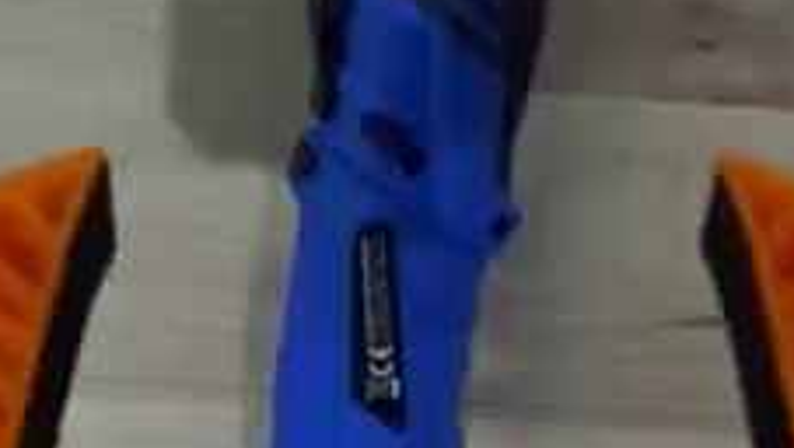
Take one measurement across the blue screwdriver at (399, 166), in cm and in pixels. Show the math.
Actual size ~ 5.2 cm
Edges: (294, 151), (512, 183)
Size in the image = sqrt((512 - 294)**2 + (183 - 151)**2) = 220 px
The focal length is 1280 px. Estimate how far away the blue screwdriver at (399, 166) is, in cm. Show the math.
Distance from the camera = focal length * actual size / size in the image = 1280 * 5.2 / 220 = 30.3 cm
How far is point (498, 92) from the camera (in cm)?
29.5
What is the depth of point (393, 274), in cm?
29.7
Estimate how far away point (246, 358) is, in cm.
34.5
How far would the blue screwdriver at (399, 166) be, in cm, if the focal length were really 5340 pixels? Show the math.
Distance from the camera = focal length * actual size / size in the image = 5340 * 5.2 / 220 = 126.2 cm
